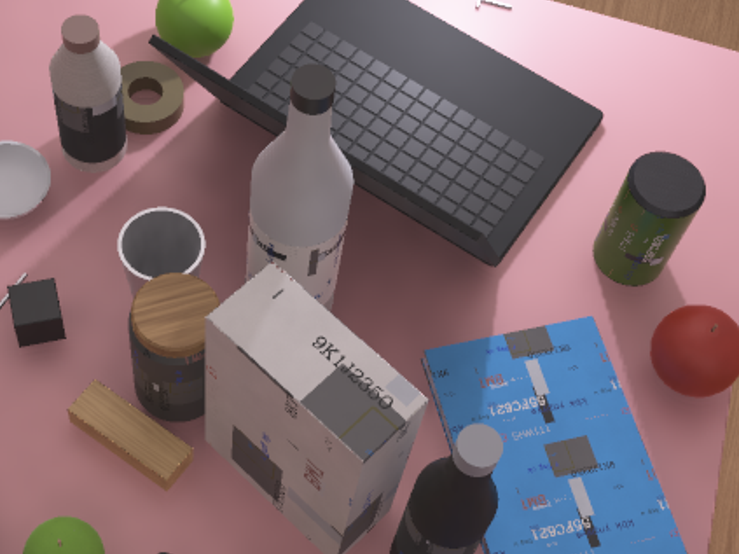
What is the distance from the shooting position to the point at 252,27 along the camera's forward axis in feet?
4.254

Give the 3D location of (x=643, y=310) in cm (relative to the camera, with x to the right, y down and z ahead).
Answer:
(24.3, 2.9, 118.5)

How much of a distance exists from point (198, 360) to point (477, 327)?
27.8cm

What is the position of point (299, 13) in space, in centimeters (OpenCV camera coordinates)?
(-6.8, -25.5, 129.6)

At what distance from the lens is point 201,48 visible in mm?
1234

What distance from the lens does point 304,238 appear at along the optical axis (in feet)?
3.261

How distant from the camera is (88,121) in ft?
3.701

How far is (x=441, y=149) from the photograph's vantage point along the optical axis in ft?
4.043

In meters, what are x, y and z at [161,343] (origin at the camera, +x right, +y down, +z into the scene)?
(-0.152, 0.048, 0.973)

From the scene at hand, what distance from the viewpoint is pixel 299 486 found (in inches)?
38.54

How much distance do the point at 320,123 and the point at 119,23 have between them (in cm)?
44.5

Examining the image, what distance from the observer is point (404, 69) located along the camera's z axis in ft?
4.185

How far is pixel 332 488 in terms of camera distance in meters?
0.929

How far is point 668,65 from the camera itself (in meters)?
1.329
